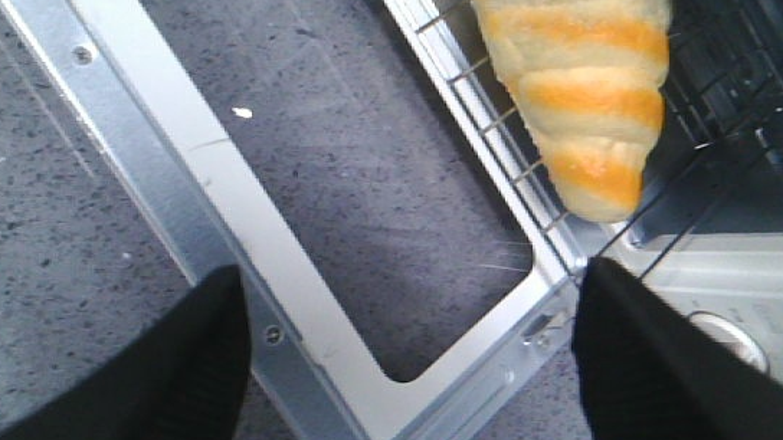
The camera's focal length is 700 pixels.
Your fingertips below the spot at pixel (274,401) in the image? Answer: No.
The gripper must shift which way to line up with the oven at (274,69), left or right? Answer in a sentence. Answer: To bring the tool in line with the oven at (274,69), nudge it left.
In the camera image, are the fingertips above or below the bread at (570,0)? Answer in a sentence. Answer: In the camera image, the fingertips are below the bread at (570,0).
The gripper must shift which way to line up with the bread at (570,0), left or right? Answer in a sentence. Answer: To bring the tool in line with the bread at (570,0), nudge it right.
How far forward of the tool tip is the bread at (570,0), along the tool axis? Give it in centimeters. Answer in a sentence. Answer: Along the gripper's pointing direction, the bread at (570,0) lies ahead of the fingertips by 13.6 centimeters.
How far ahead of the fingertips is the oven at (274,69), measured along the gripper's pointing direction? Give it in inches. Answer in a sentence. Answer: Counting only the direction the gripper points, the oven at (274,69) is ahead of the jaw tips by 7.8 inches.
